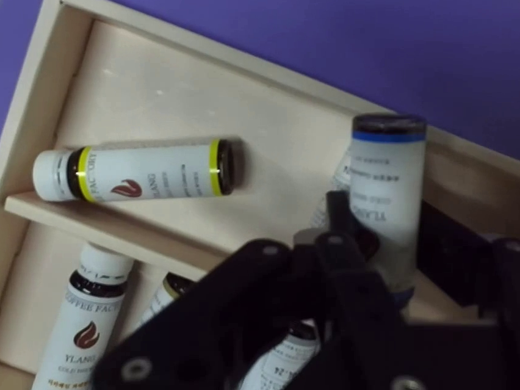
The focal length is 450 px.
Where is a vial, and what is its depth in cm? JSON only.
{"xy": [387, 134], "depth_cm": 13.6}
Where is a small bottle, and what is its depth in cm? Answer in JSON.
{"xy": [89, 311], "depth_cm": 19.2}
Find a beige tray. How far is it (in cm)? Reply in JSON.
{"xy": [127, 79], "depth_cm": 19.7}
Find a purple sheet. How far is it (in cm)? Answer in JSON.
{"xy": [401, 24], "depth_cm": 19.4}
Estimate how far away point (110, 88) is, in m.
0.198
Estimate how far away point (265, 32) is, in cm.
19.5
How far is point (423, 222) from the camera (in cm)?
15.1
